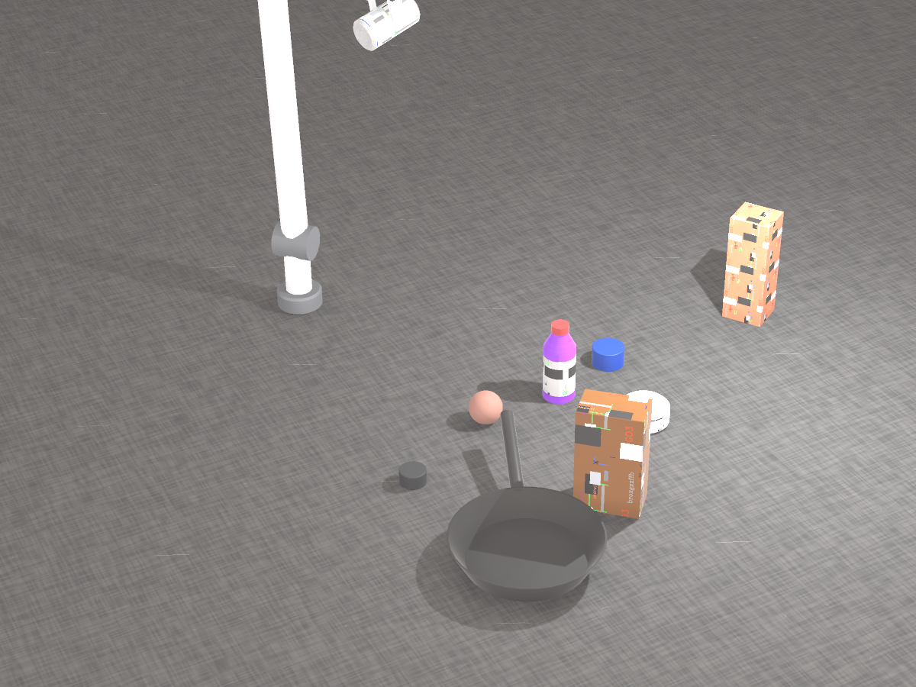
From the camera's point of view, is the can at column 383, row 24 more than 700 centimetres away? no
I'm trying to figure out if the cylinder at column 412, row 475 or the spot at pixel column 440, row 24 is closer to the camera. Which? the cylinder at column 412, row 475
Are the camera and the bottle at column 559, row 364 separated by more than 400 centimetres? no
